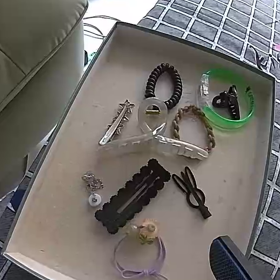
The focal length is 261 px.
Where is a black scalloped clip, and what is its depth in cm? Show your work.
Position in the image: (135, 194)
Edges: (103, 226), (163, 167)
Size in pixels = √((163 - 103)² + (226 - 167)²) = 84 px
True size ≈ 8.2 cm
Depth = focal length × true size / size in pixels = 261 × 8.2 / 84 = 25.5 cm
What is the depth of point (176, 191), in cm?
25.3
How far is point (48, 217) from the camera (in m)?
0.252
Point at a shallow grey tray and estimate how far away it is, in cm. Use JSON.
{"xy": [265, 144], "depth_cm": 24.2}
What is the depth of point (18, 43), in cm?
43.9
